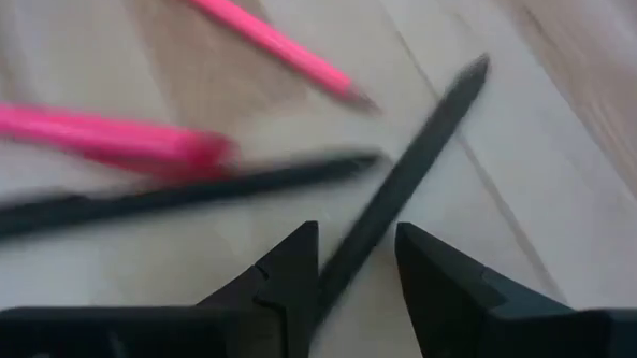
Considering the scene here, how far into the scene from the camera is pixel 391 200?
0.379 ft

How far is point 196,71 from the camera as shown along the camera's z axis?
0.432 feet

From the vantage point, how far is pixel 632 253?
0.116 metres

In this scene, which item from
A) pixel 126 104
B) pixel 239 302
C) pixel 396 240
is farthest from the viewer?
pixel 126 104

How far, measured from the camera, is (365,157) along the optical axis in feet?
0.402

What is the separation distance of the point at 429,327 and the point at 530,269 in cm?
5.6

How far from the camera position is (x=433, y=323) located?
0.079m

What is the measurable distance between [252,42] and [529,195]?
11.6 centimetres

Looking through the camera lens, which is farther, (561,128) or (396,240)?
(561,128)

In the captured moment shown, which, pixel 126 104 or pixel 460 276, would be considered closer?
pixel 460 276

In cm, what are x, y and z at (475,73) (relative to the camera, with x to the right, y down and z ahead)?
(6.0, -4.0, 13.2)

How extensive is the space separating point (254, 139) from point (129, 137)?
40 millimetres

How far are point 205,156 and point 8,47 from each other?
93 millimetres

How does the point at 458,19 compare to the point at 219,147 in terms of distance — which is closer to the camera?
the point at 219,147

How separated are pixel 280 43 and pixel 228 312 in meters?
0.112

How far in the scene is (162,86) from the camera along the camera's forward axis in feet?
0.426

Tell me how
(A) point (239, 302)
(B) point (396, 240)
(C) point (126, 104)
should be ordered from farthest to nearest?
1. (C) point (126, 104)
2. (B) point (396, 240)
3. (A) point (239, 302)

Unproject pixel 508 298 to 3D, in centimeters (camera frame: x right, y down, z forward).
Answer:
(3.4, 2.1, 6.1)

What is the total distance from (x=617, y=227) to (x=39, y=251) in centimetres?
19.4

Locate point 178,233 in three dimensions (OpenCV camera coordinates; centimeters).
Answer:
(-4.6, 1.8, 11.6)

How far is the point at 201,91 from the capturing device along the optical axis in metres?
0.129

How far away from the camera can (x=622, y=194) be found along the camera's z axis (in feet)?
0.398

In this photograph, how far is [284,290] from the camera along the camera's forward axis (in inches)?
2.55
